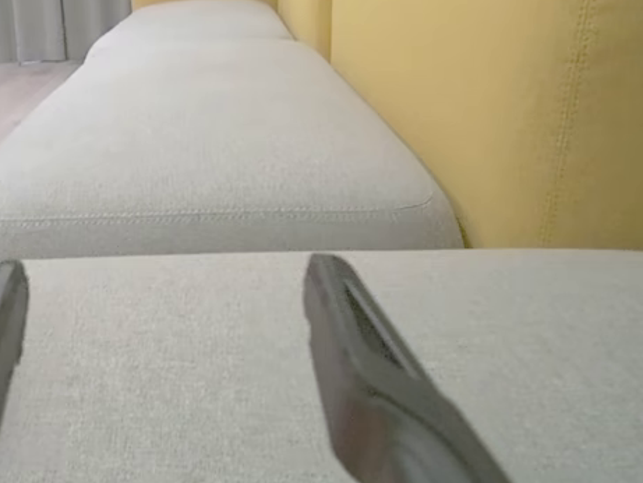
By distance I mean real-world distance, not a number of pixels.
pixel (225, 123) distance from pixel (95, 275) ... 46.4 centimeters
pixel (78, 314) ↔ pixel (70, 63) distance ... 365.1 centimeters
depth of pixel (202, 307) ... 40.7 centimeters
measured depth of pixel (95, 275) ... 44.7 centimeters
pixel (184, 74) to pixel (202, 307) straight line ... 85.5 centimeters
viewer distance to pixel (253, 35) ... 176.0 centimeters
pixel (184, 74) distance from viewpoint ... 117.8 centimeters
